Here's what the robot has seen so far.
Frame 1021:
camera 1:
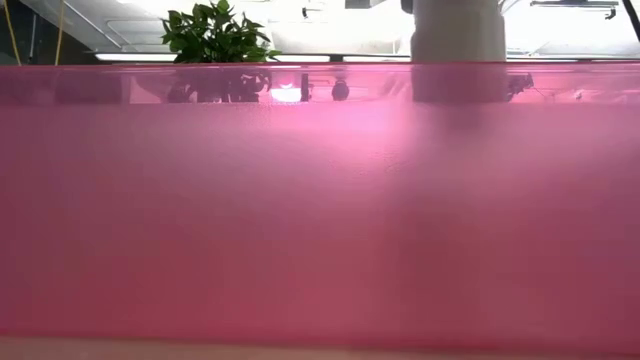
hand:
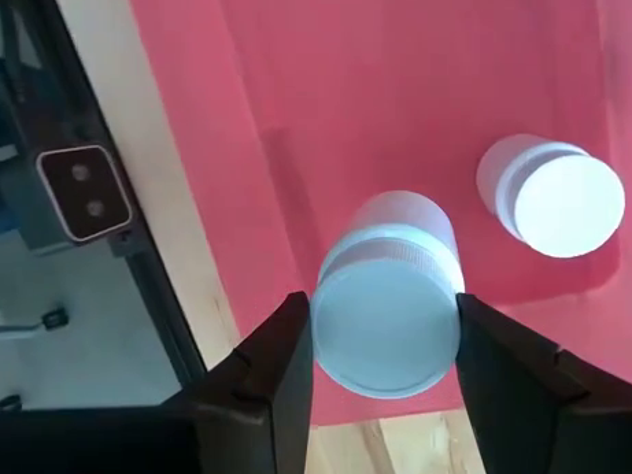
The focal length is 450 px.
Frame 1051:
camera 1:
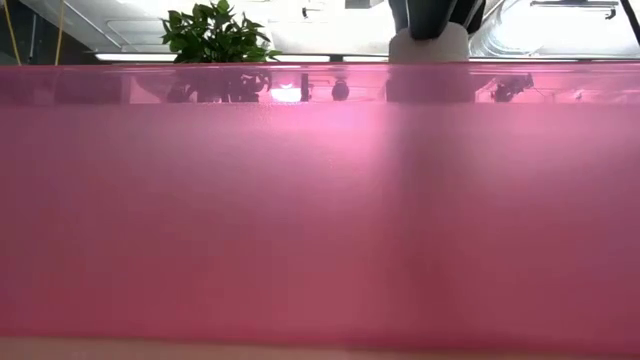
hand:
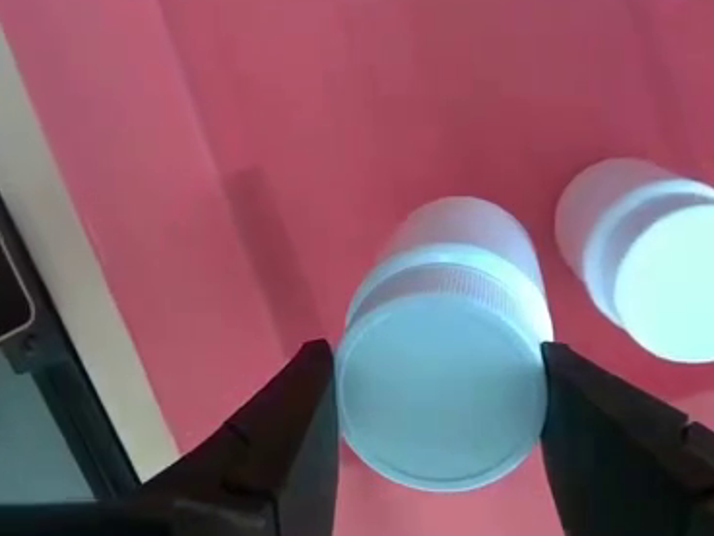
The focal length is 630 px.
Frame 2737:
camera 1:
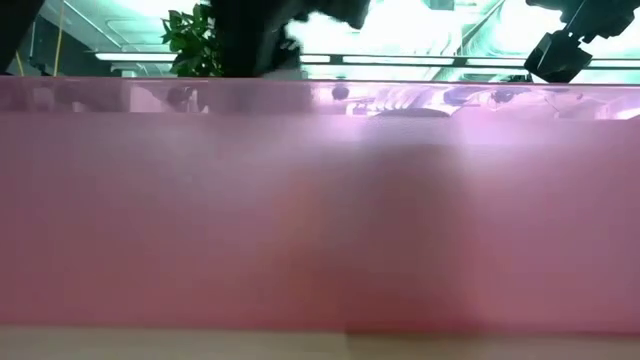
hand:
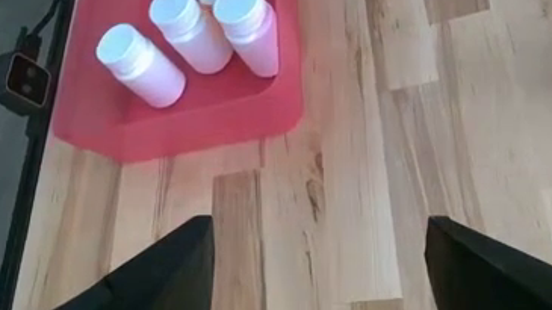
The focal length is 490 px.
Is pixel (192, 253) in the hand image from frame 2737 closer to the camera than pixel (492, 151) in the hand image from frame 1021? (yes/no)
yes
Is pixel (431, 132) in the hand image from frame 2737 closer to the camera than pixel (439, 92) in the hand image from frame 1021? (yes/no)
no
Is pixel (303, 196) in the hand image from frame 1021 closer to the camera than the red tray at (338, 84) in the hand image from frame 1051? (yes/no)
no
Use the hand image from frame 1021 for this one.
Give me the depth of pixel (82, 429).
about 3.7 centimetres
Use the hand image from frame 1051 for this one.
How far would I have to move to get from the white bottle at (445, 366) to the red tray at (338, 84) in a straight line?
about 13.0 centimetres
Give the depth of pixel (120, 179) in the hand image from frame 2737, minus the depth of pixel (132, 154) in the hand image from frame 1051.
19.9 centimetres
